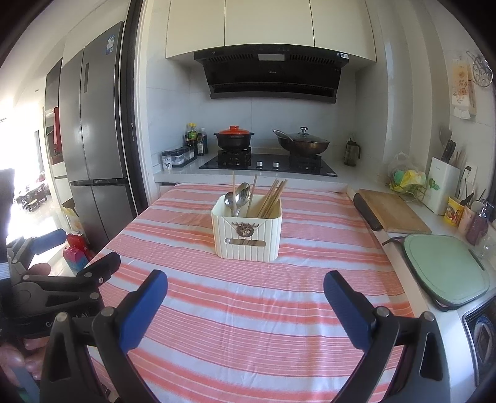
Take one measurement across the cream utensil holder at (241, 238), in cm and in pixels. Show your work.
Actual size ≈ 15.7 cm
Opposite edges: (212, 225), (280, 231)
Apparent size = √((280 - 212)² + (231 - 225)²) = 68 px
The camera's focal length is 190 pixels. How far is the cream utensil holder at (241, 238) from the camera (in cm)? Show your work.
Distance = focal length · actual size / apparent size = 190 · 15.7 / 68 = 43.9 cm
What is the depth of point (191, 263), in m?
0.460
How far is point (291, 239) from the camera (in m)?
0.539
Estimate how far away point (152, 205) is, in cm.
75.7
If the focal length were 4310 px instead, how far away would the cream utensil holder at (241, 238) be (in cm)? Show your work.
Distance = focal length · actual size / apparent size = 4310 · 15.7 / 68 = 995.1 cm
